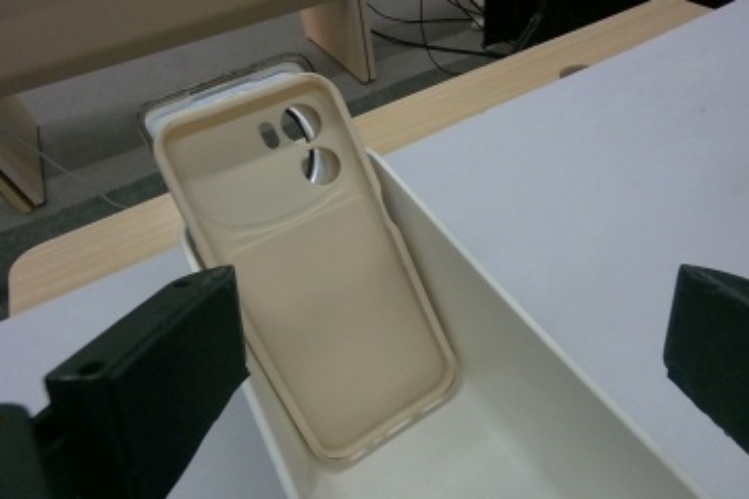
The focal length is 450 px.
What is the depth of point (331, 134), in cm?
21.1
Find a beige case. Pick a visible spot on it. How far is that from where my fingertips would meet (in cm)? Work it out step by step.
Where the fingertips would meet: pixel (455, 279), depth ≈ 11.4 cm
Beige case: pixel (275, 192), depth ≈ 20.5 cm
Ahead = object depth − fingertip depth = 20.5 − 11.4 = 9.1 cm
Right of the fingertips ≈ -7.4 cm
Down from the fingertips ≈ -3.4 cm
Straight-line distance = √(ahead² + right² + down²) = √(9.1² + (-7.4)² + (-3.4)²) = 12.2 cm
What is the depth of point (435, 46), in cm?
190.7
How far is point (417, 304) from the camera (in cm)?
22.9
